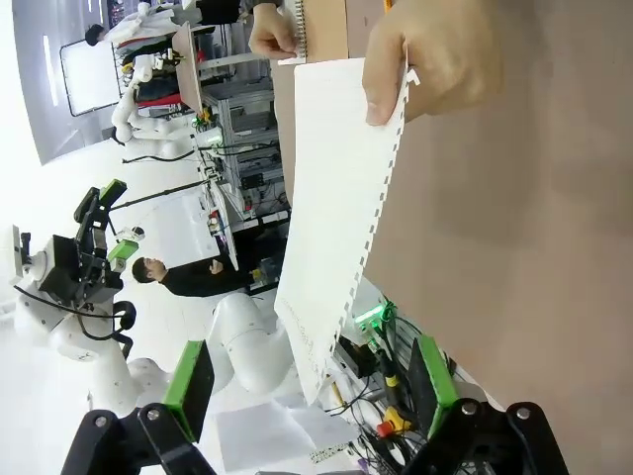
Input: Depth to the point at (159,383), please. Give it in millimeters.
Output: 759
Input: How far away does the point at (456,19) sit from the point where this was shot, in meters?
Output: 0.167
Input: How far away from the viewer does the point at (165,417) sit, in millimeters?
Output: 85
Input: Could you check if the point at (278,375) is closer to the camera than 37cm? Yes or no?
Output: no
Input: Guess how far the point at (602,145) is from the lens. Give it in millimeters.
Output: 192
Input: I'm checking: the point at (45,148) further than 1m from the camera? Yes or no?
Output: yes
